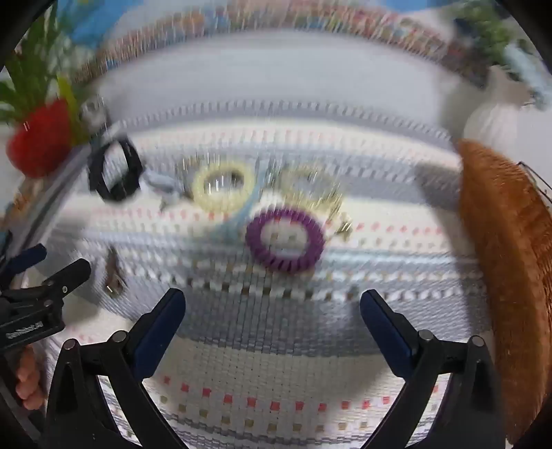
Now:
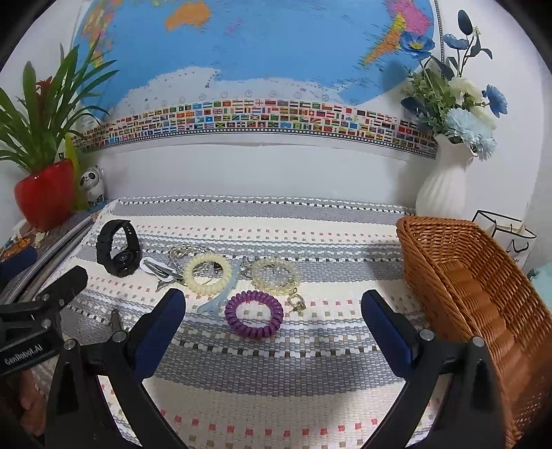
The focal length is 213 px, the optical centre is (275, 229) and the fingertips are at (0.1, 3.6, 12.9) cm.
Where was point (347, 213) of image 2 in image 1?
[392, 129]
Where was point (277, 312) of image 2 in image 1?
[315, 238]
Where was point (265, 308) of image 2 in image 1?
[299, 231]
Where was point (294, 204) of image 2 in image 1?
[330, 112]
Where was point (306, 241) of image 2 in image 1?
[347, 149]
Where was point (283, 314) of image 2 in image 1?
[323, 241]
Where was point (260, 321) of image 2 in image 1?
[293, 248]
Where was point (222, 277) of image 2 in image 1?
[243, 189]
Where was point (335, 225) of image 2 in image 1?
[379, 138]
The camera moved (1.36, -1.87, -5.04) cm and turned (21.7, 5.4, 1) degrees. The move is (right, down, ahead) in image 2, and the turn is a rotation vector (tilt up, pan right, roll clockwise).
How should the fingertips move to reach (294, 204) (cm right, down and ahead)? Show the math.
In image 1: (330, 112)
Lens distortion: too large to triangulate
Estimated depth ≈ 34.8 cm
Right of the camera = (x - centre x) * depth / focal length = (294 - 275) * 34.8 / 213 = 3.1 cm
Down from the camera = (y - centre y) * depth / focal length = (204 - 229) * 34.8 / 213 = -4.1 cm
From the fingertips = (right, down, depth) - fingertips = (3.1, -4.1, 34.8) - (0.1, 3.6, 12.9) = (3.0, -7.7, 21.9) cm
Between the fingers? no
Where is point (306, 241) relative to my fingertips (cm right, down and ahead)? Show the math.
In image 1: (347, 149)
Lens distortion: too large to triangulate
Estimated depth ≈ 28.3 cm
Right of the camera = (x - centre x) * depth / focal length = (306 - 275) * 28.3 / 213 = 4.1 cm
Down from the camera = (y - centre y) * depth / focal length = (241 - 229) * 28.3 / 213 = 1.6 cm
From the fingertips = (right, down, depth) - fingertips = (4.1, 1.6, 28.3) - (0.1, 3.6, 12.9) = (4.0, -2.0, 15.4) cm
Between the fingers? no
